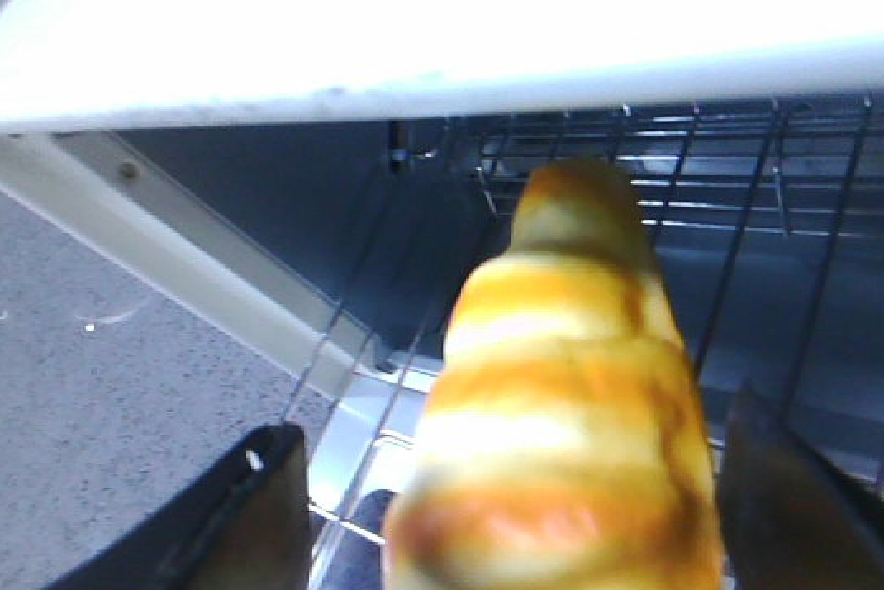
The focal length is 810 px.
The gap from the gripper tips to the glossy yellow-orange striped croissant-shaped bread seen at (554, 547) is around 0.02 meters.
